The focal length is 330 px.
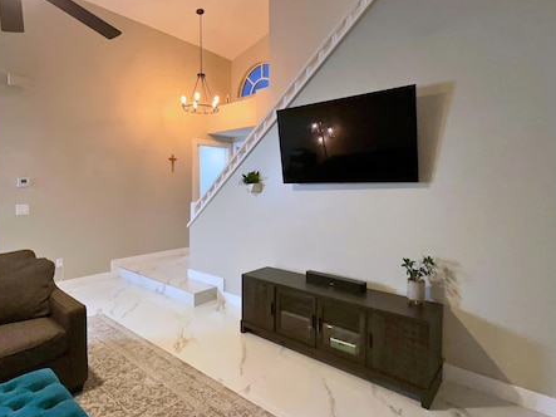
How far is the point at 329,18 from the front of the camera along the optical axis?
4151mm

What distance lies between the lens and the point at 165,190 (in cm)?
553

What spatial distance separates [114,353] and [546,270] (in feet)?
10.6

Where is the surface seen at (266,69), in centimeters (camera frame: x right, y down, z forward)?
(-23, -266, 612)

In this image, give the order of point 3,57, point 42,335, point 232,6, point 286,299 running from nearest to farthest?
point 42,335, point 286,299, point 3,57, point 232,6

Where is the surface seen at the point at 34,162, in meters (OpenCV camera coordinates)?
(-3.10, -0.59, 4.00)

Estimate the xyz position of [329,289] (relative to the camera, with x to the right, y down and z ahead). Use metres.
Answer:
(0.42, 0.66, 2.75)

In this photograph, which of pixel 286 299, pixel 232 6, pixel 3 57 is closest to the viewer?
pixel 286 299

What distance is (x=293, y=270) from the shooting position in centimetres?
326

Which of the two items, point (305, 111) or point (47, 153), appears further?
point (47, 153)

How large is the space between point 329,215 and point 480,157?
4.05ft

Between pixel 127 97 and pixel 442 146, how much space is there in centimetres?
445

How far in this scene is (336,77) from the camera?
9.38ft

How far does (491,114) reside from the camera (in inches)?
86.7

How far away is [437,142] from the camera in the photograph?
7.91ft

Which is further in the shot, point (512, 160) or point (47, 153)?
point (47, 153)

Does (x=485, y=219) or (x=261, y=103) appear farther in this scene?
(x=261, y=103)

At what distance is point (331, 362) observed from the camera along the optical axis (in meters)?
2.61

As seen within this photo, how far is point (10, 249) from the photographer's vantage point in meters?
3.87

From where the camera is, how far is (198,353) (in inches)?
111

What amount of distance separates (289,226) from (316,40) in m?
2.63

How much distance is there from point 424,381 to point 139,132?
4.85m

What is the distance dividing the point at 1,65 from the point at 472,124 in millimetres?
4934
